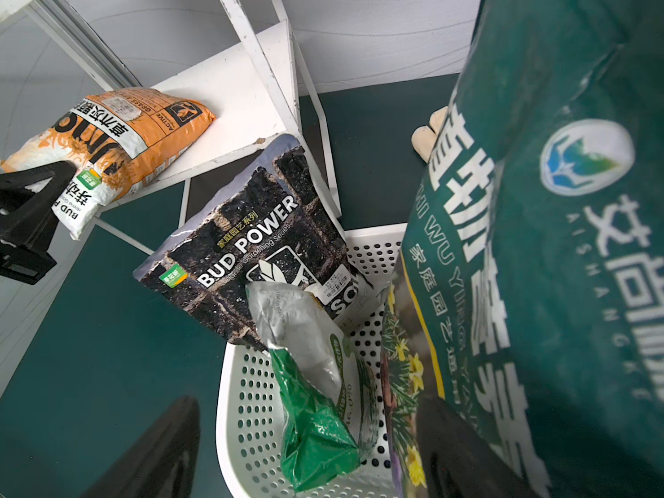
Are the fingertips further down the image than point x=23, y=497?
no

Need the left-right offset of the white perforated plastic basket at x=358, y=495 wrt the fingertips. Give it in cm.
right 4.9

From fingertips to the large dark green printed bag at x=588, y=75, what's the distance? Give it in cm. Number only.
11.2

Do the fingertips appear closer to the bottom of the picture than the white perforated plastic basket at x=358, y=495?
no

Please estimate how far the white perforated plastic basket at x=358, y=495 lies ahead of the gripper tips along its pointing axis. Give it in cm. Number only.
8.8

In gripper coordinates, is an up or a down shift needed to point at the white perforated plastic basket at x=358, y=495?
down

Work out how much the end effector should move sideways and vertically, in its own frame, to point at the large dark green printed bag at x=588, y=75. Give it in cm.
right 6.6 and up 8.9

